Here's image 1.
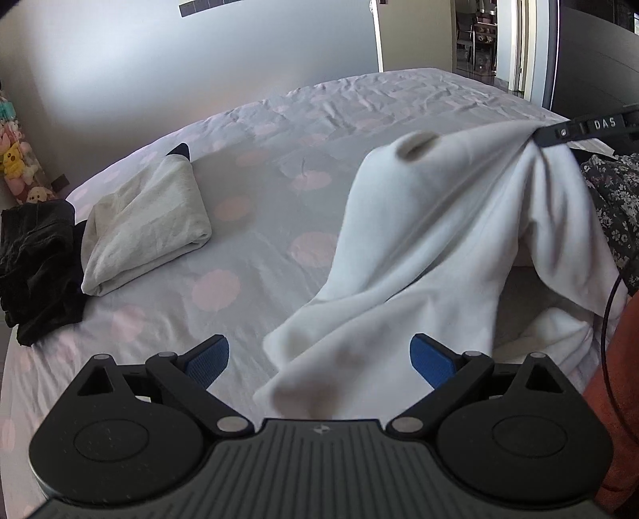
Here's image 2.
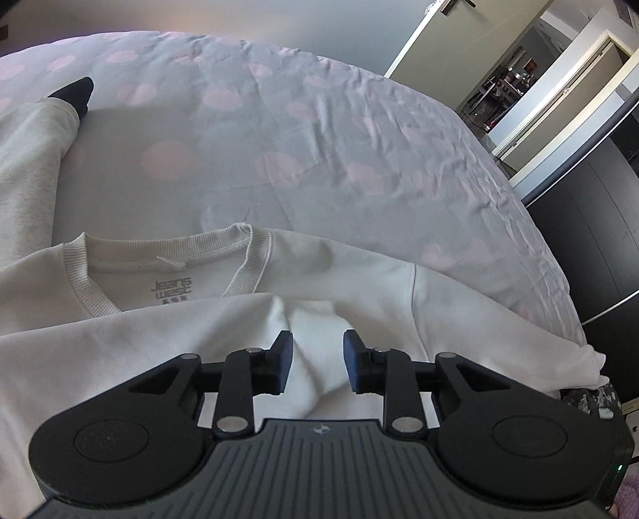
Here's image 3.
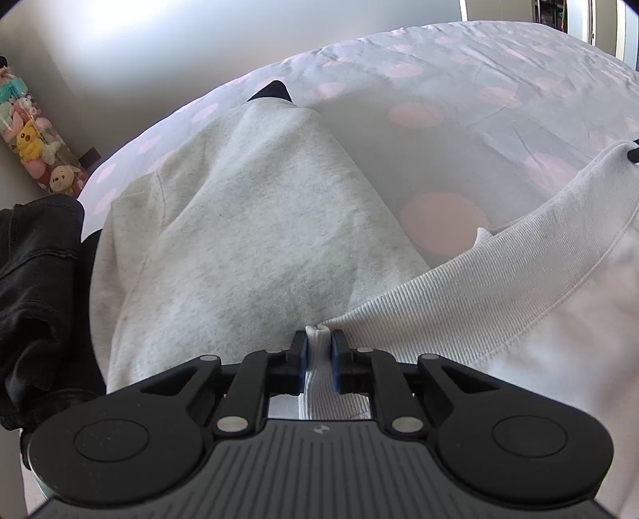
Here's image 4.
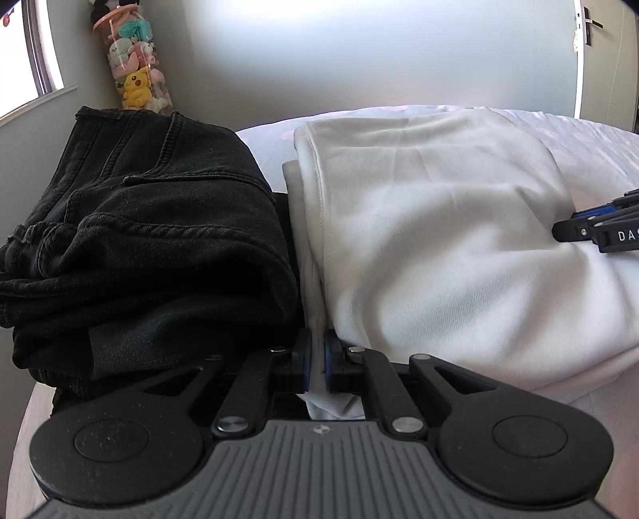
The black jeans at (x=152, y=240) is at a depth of 4.6 in.
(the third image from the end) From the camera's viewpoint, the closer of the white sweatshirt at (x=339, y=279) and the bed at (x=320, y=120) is the white sweatshirt.
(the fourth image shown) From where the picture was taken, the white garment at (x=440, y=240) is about 5.7 in away.
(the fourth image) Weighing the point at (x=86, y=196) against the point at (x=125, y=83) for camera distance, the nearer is the point at (x=86, y=196).
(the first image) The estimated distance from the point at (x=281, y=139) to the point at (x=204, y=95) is 50.0 in.
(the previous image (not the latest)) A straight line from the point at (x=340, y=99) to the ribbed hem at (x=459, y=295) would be 14.6 in long.
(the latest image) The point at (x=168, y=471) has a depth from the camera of 1.6 in.
